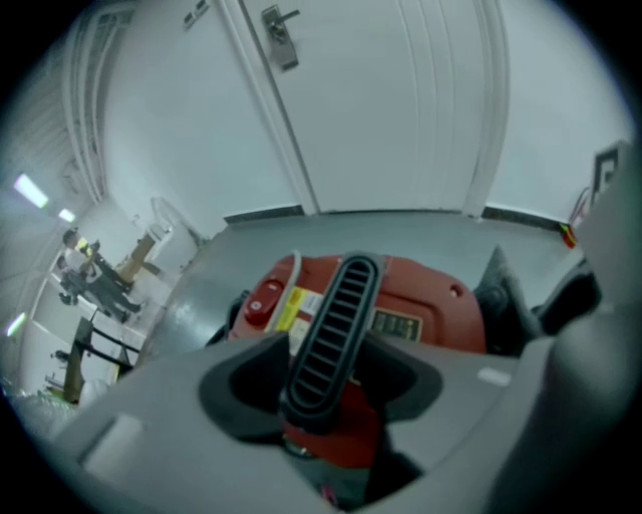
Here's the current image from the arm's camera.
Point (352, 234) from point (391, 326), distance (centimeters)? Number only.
70.8

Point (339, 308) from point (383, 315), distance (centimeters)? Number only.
4.2

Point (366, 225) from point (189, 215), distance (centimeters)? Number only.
200.6

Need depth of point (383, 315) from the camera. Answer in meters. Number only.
0.109

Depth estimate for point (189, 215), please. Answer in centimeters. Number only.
145.3

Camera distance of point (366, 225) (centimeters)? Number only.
79.5

